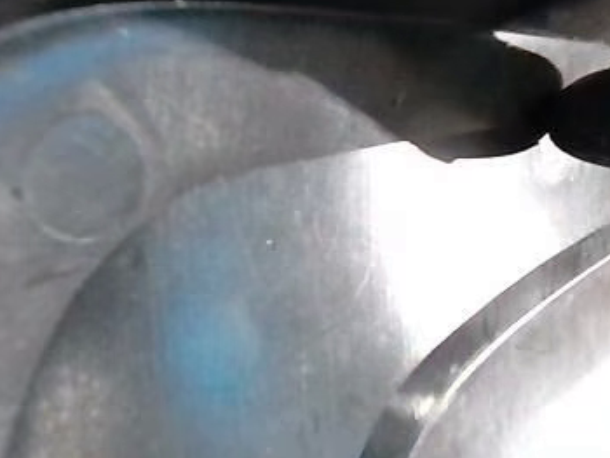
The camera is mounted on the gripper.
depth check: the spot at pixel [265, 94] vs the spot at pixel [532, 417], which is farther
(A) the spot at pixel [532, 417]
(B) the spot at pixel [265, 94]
A
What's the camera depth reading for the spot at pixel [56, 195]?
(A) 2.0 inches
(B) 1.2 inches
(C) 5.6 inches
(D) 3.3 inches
D
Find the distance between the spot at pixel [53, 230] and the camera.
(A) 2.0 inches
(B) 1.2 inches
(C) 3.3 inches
C
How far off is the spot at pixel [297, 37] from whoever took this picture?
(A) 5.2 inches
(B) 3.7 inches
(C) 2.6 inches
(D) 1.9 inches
B
